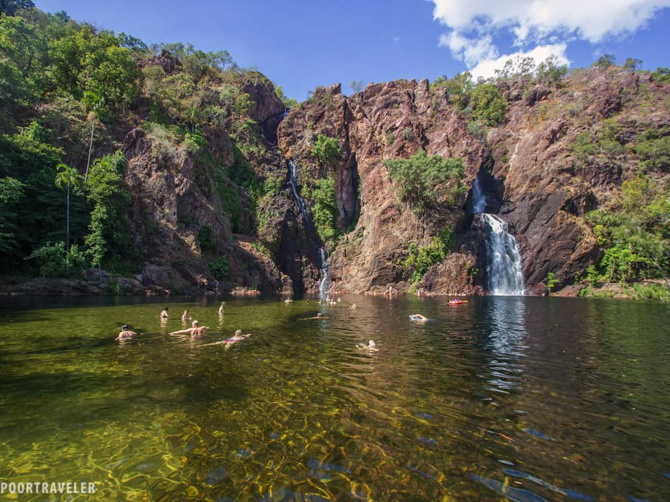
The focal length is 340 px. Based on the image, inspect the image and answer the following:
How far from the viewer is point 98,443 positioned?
5743 mm

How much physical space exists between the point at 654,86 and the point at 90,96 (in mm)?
107145

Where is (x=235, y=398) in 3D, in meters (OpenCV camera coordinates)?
(-2.37, 3.50, 8.01)

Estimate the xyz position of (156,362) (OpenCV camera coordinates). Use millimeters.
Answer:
(-5769, 3597, 10868)

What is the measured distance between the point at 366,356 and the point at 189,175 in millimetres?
44766

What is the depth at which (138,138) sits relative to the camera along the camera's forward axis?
46.3 m

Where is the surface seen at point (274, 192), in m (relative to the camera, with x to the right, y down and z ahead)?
(-11.28, -10.83, 63.01)

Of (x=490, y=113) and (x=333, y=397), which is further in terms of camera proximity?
(x=490, y=113)

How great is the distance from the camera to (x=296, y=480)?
4.96 m

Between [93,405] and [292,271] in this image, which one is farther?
[292,271]

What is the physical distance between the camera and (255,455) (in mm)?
5578

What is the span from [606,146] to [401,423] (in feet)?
255

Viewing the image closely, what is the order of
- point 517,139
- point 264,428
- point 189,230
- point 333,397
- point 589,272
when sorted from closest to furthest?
point 264,428
point 333,397
point 189,230
point 589,272
point 517,139

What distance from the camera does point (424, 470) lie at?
5279 mm

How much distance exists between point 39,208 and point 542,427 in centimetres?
4691

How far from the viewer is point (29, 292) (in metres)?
32.2

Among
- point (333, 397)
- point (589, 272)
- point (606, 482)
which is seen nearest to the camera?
point (606, 482)

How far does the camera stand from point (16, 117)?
40.9 m

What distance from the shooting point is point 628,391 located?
9218 millimetres

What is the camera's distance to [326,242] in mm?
64730

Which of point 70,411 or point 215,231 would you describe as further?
point 215,231

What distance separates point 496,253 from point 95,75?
220 ft

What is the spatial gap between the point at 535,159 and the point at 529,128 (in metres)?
13.6
